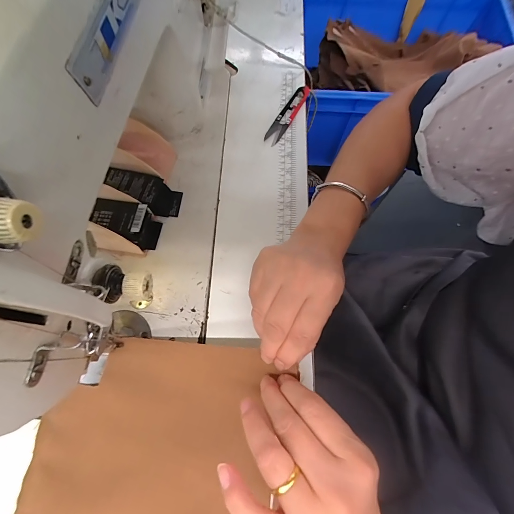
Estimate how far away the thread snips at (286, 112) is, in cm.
37.9
